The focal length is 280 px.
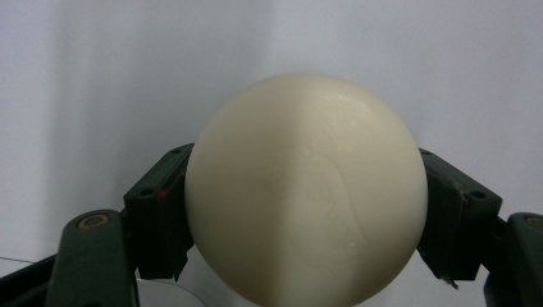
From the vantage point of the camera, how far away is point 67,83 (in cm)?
10.5

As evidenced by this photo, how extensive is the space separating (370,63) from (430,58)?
0.02m

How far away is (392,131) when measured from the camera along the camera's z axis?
70 millimetres

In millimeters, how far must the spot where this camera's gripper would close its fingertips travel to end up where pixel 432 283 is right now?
73

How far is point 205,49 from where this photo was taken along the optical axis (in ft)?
0.34

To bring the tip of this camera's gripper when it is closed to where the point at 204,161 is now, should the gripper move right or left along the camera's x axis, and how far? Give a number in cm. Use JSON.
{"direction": "left", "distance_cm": 2.7}

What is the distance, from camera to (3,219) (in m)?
0.11

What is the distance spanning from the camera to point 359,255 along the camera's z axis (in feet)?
0.22

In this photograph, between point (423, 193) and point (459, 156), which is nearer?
point (423, 193)

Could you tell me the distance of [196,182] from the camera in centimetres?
7.2

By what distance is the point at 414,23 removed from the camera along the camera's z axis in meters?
0.10

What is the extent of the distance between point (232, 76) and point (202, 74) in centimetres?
1.1

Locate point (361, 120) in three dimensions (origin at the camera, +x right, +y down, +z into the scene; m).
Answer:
(0.022, -0.008, 0.067)

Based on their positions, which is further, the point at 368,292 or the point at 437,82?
the point at 437,82

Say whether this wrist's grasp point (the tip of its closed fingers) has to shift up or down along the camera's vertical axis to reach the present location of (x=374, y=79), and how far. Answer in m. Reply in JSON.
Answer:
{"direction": "up", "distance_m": 0.035}

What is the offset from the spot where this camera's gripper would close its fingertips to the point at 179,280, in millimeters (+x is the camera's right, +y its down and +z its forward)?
(-47, 45, 1)

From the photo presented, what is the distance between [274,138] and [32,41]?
0.10 m

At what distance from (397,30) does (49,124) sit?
0.14 meters

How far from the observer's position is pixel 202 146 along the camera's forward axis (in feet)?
0.23

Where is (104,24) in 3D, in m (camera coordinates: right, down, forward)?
(-0.062, -0.048, 0.102)

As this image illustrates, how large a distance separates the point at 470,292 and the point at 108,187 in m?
0.15

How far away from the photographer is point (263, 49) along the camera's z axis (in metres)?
0.10

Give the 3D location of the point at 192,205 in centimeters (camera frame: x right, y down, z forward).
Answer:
(-2.1, 1.4, 7.4)

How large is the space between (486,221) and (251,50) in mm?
88

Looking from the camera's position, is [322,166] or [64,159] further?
[64,159]
